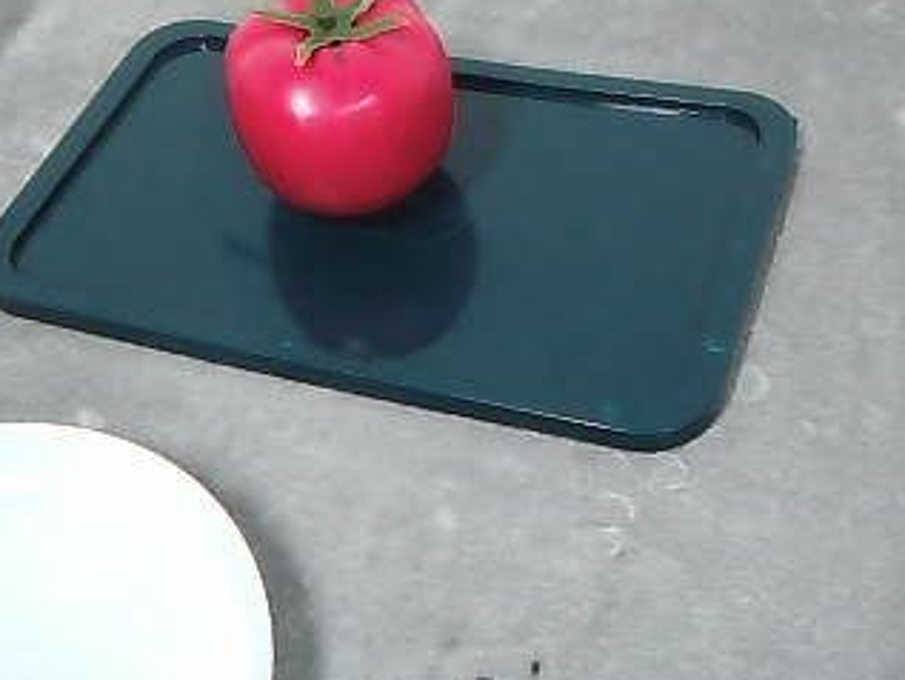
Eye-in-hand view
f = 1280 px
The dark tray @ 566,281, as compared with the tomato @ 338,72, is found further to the right in the image.
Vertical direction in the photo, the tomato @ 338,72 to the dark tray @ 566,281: down.
